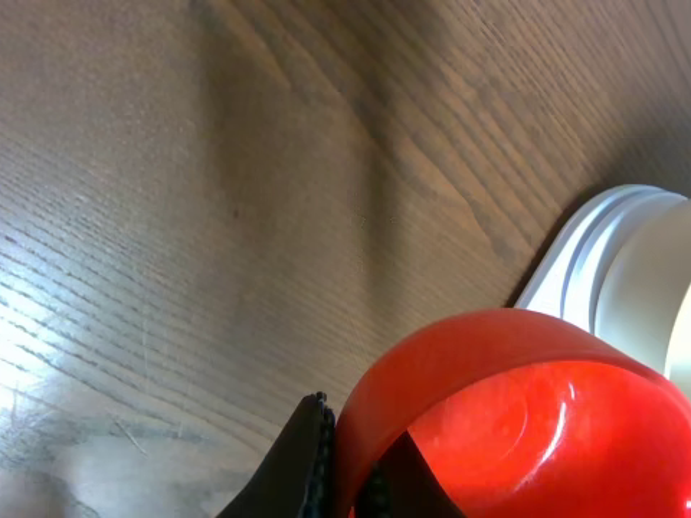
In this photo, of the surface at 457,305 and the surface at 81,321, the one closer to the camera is the surface at 81,321.
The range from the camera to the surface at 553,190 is 0.316 m.
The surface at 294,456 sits 0.069 m from the camera.
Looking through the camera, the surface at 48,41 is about 0.193 m away.
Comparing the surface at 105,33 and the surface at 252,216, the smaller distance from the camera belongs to the surface at 105,33.
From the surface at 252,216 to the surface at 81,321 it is 0.095 m.
